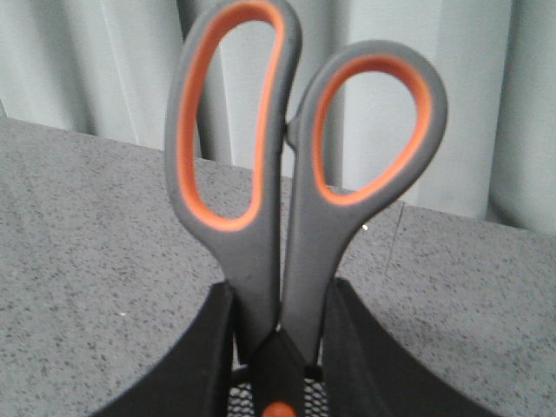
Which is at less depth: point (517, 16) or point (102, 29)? point (517, 16)
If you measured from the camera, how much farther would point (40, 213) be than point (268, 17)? 9.9 in
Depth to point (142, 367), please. 9.7 in
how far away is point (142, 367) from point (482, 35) 12.3 in
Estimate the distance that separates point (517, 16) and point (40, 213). 16.3 in
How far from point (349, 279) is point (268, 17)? 8.9 in
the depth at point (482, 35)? 12.0 in
